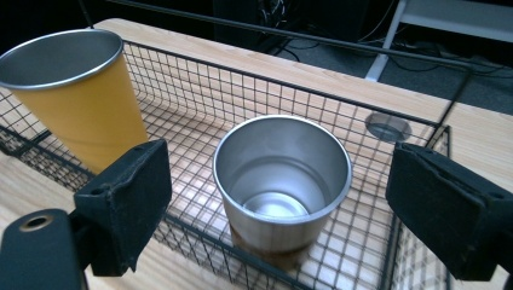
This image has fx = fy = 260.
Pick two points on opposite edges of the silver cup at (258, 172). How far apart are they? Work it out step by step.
Real size ≈ 7.6 cm
Opposite edges: (218, 146), (328, 218)
Size in the image = sqrt((328 - 218)^2 + (218 - 146)^2) = 131 px
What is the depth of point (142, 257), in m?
0.199
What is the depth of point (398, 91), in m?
0.338
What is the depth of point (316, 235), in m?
0.150
